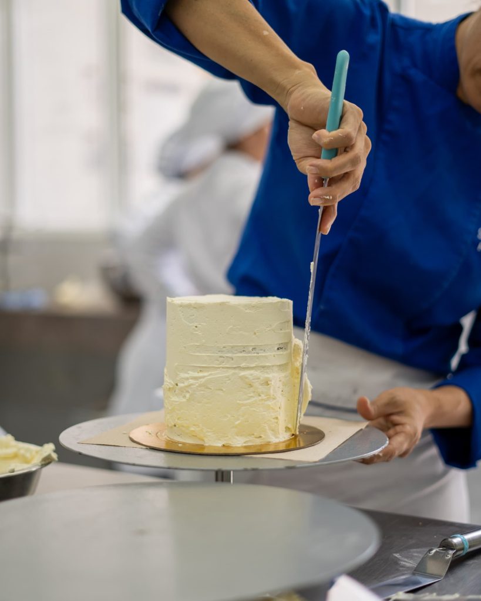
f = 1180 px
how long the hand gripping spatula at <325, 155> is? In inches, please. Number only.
14.0
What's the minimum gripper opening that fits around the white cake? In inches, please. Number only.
5.2
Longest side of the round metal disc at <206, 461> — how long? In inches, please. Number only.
11.5
